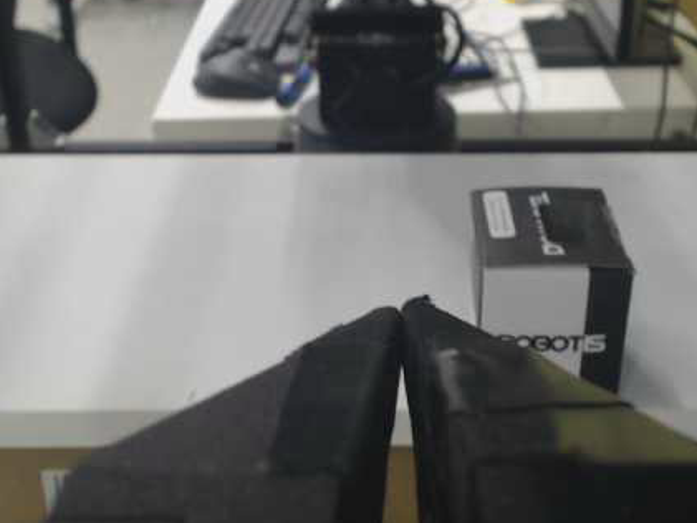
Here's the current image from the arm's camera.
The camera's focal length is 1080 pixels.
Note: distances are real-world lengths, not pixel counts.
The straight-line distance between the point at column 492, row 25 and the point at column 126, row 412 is 110.7 centimeters.
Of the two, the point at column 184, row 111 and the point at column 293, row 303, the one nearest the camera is the point at column 293, row 303.
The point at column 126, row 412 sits 36.2 centimeters from the camera.
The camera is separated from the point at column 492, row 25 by 138.0 centimeters.
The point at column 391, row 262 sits 44.9 centimeters from the camera.
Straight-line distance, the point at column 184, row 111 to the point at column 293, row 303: 77.0 centimeters.
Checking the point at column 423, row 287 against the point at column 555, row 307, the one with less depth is the point at column 555, row 307.
